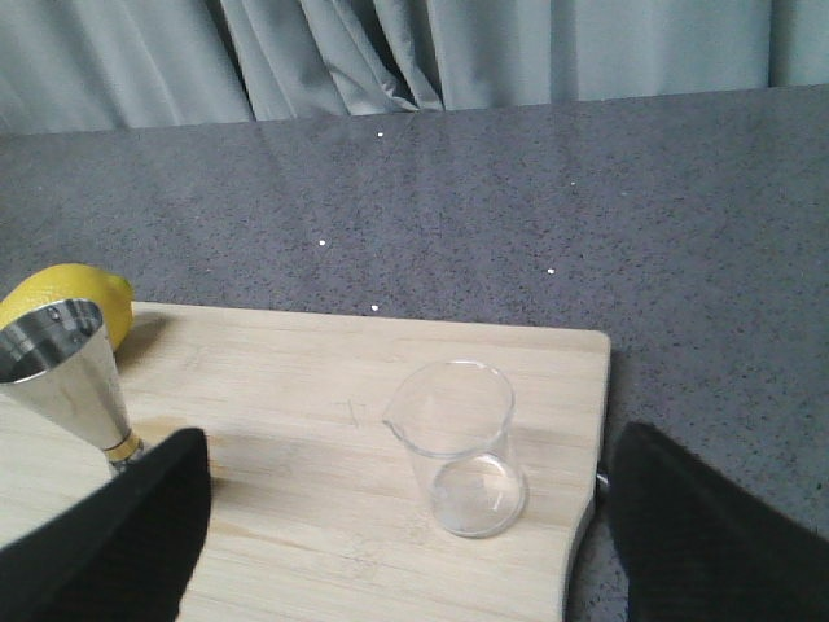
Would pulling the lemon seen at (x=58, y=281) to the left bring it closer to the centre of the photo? No
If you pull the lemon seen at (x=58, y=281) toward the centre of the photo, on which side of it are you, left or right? Right
